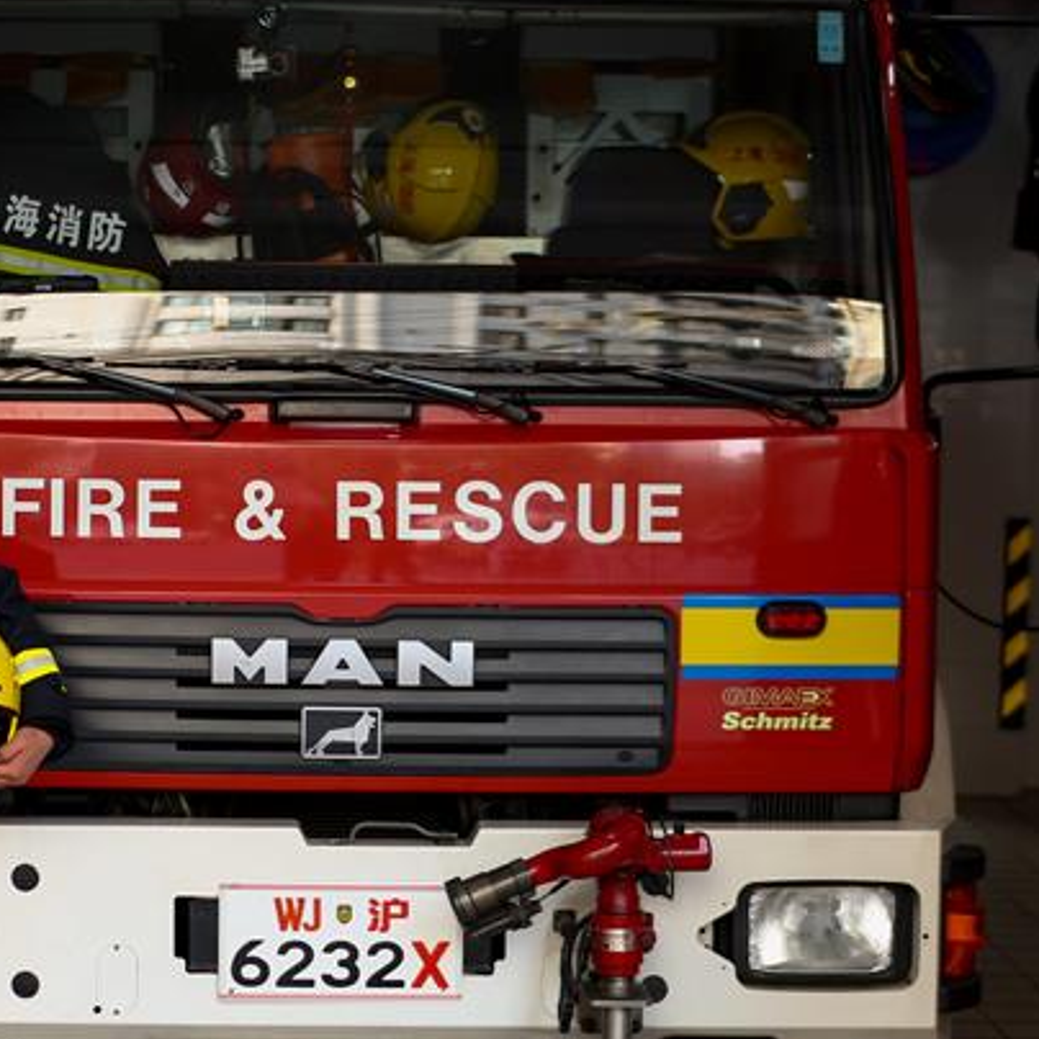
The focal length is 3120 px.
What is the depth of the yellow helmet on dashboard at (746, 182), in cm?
582.8
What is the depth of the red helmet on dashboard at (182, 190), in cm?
581.6
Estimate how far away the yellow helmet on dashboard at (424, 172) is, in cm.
581.2
